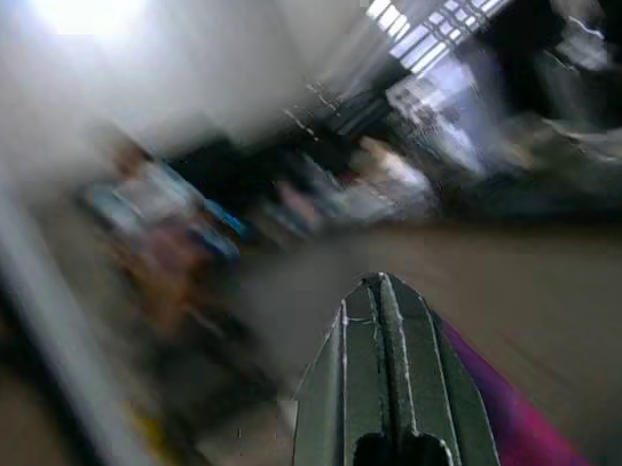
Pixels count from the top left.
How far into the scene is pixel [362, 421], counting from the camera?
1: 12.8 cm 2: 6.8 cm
2
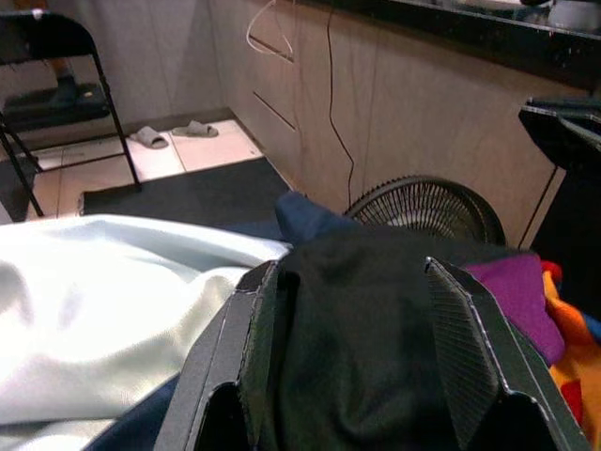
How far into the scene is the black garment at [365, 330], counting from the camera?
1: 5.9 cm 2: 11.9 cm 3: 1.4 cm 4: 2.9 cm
2
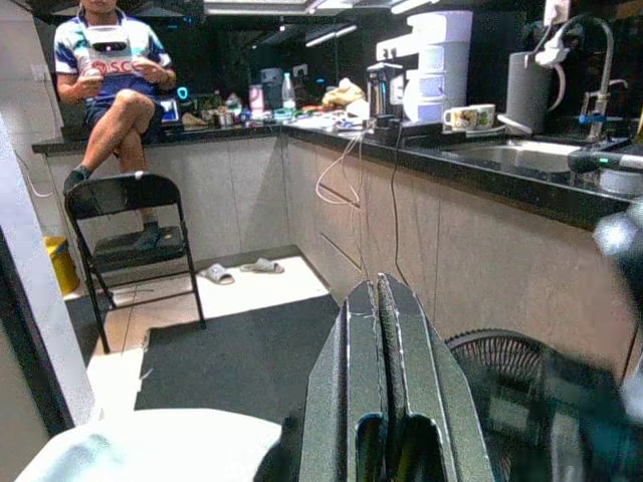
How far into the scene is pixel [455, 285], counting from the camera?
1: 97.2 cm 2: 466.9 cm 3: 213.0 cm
1
